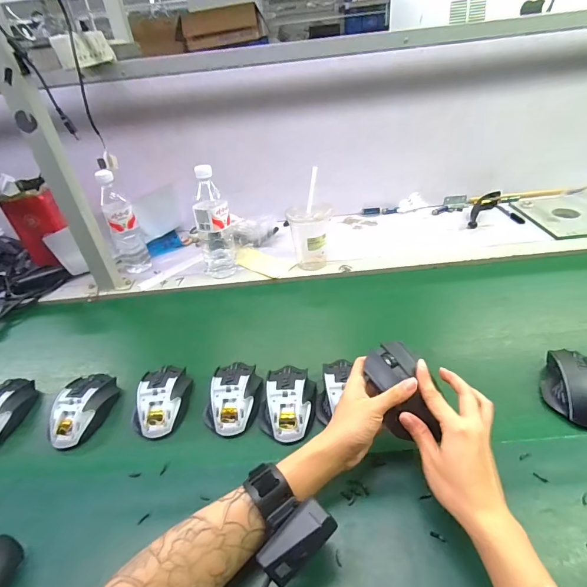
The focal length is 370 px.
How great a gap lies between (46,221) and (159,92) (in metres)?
0.376

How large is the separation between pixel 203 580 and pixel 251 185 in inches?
33.11

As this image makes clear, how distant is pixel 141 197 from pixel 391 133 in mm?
628

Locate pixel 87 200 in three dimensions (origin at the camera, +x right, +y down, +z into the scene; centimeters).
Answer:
(-39.3, -17.7, 70.5)

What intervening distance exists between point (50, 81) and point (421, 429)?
2.406ft

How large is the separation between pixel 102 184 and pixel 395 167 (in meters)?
0.682

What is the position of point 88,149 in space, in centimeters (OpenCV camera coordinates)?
(-38.8, -27.2, 69.9)

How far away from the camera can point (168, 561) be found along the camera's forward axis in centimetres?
31.0

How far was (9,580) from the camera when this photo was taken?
14.18 inches

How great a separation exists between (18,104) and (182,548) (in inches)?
26.19

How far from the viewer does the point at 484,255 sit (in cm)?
78.8

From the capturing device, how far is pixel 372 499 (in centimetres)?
40.1

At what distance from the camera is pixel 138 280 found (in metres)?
0.820

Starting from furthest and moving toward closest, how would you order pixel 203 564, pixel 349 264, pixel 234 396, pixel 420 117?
pixel 420 117
pixel 349 264
pixel 234 396
pixel 203 564

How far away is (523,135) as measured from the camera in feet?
2.901

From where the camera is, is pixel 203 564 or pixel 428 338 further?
pixel 428 338

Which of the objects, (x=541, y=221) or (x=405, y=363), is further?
(x=541, y=221)

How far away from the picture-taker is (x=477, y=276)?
0.789 metres

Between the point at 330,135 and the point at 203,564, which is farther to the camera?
the point at 330,135

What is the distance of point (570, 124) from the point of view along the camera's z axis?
86.8cm

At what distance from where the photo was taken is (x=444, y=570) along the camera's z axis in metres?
0.338

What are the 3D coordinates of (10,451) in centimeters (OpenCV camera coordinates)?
(-38.5, 21.5, 50.3)

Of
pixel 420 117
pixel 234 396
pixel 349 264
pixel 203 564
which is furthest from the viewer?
pixel 420 117
